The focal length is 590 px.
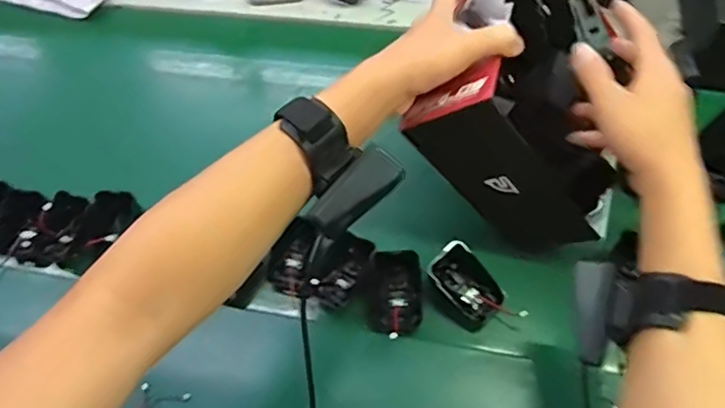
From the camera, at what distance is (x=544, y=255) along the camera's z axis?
0.568 meters

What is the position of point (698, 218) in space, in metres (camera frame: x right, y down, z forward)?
(0.215, 0.009, 0.381)

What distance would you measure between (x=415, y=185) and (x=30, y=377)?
46.3 cm

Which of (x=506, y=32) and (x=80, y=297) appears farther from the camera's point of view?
(x=506, y=32)

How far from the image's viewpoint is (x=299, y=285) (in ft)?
1.866

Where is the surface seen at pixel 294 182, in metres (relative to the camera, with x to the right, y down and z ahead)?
(-0.044, -0.015, 0.389)

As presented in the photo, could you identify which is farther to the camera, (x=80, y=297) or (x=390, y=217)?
(x=390, y=217)

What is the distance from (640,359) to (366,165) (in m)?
0.208

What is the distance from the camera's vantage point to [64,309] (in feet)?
1.068

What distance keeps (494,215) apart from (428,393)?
0.203m

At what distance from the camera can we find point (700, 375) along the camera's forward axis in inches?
12.93

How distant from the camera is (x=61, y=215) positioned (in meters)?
0.613

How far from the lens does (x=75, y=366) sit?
0.996 feet

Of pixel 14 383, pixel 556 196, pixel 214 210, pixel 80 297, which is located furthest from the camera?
pixel 556 196

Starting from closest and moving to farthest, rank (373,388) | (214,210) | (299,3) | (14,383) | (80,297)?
1. (14,383)
2. (80,297)
3. (214,210)
4. (373,388)
5. (299,3)

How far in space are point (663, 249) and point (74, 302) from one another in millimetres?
357

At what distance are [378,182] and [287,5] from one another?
19.27 inches

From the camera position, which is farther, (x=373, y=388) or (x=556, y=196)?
(x=373, y=388)

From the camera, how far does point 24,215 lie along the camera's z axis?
2.056 feet

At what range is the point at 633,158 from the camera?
416 mm

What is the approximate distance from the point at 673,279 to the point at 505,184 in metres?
0.167

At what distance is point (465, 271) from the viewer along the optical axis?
54.0cm

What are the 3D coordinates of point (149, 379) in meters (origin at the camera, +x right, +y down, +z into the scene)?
(-0.190, 0.156, 0.530)
